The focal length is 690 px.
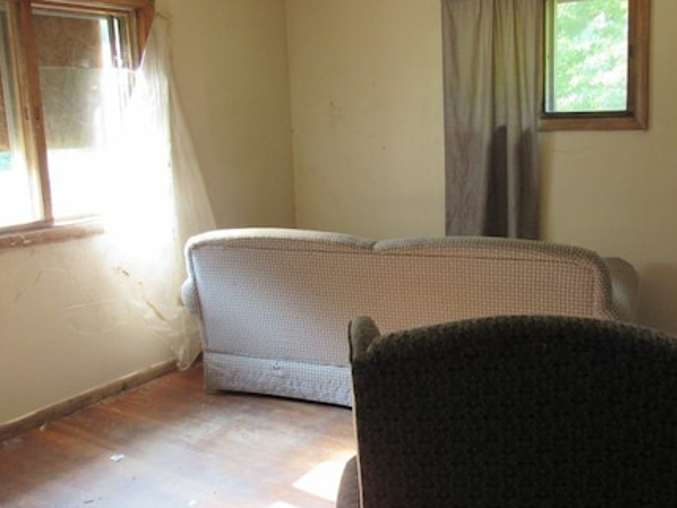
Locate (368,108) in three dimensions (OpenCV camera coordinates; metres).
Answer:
(0.19, -0.91, 4.27)

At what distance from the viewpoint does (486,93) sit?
3.66 metres

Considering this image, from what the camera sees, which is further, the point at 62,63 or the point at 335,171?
the point at 335,171

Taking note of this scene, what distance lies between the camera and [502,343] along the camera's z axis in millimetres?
1002

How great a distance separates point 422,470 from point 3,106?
2.77 m

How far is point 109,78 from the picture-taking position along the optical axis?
11.6 feet

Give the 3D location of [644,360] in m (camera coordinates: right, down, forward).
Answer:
(0.44, 0.15, 0.95)

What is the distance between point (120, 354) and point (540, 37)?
106 inches

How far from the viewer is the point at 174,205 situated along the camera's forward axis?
148 inches

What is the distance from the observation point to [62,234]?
10.8 ft

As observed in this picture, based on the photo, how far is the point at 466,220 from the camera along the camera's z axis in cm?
388

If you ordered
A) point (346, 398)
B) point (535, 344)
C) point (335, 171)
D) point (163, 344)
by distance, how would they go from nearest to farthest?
point (535, 344)
point (346, 398)
point (163, 344)
point (335, 171)

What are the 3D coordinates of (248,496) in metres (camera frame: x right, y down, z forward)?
(-0.32, 0.87, 2.53)

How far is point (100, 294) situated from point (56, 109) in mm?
906

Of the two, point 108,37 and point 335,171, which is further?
point 335,171

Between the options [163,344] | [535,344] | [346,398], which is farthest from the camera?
[163,344]

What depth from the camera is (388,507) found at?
3.67 feet

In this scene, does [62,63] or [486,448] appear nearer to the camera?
[486,448]

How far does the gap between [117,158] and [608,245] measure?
2554mm

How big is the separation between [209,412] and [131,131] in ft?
4.73

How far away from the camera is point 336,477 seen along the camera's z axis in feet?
8.53

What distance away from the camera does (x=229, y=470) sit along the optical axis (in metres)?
2.71

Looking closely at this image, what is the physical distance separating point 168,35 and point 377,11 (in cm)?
125
